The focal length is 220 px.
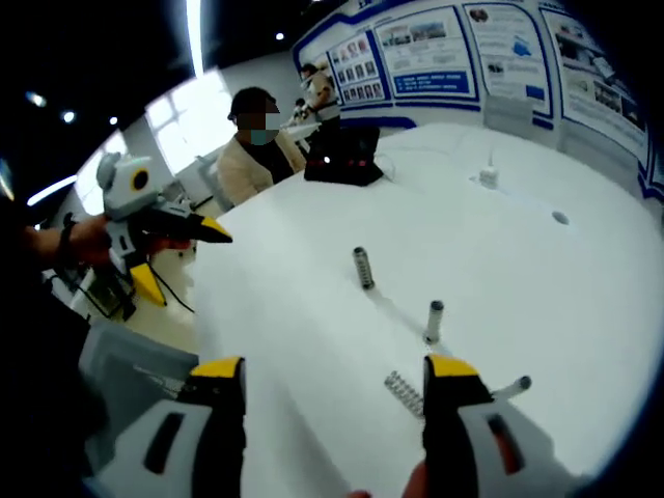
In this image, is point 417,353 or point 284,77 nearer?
point 417,353

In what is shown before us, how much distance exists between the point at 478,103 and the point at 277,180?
197.4 centimetres

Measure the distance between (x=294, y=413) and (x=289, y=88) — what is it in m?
4.791

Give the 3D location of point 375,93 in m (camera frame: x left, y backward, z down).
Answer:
(-0.530, -2.296, -2.199)

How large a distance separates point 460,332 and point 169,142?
15.002 ft

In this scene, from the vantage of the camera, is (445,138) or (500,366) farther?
(445,138)

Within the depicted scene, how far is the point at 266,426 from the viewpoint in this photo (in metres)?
0.156

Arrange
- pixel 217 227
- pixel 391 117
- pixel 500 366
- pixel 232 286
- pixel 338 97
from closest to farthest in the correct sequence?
pixel 500 366 < pixel 217 227 < pixel 232 286 < pixel 391 117 < pixel 338 97

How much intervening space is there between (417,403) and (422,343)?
0.059 m

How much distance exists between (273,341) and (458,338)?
198mm

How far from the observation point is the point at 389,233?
1.040ft

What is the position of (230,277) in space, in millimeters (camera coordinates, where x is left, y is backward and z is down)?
(183, -349, 35)

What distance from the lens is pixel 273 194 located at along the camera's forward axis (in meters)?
0.585

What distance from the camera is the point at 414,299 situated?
22.4 centimetres

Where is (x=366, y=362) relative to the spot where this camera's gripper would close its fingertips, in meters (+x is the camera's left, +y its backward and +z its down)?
(-0.025, -0.062, 0.038)

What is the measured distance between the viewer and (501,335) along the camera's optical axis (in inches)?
6.21

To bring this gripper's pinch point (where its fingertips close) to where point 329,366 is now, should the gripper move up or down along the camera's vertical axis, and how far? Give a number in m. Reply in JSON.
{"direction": "down", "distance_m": 0.045}

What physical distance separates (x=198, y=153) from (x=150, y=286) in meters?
4.283

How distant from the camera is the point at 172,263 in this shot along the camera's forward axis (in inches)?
90.33

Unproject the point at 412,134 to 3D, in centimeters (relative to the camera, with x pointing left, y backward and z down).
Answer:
(-30.5, -72.9, -48.8)

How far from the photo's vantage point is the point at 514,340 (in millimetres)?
148

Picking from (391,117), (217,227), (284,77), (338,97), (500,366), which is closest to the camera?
(500,366)

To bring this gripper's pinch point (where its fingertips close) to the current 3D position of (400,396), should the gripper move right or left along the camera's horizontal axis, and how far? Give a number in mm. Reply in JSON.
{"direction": "right", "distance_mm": 52}

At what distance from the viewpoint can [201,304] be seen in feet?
1.034

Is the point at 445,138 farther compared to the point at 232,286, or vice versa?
the point at 445,138

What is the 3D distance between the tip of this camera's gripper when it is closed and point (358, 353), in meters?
0.081

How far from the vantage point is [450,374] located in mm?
74
